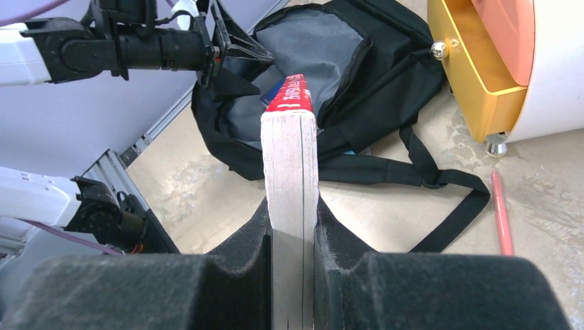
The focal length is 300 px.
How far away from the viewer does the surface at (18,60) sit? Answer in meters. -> 0.315 m.
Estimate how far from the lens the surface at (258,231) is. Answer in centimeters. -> 9.5 cm.
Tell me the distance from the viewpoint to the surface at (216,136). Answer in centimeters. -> 45.8 cm.
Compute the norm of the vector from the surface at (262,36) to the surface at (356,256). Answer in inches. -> 22.6 in.
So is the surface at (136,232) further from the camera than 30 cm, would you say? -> Yep.
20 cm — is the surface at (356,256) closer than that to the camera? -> Yep.
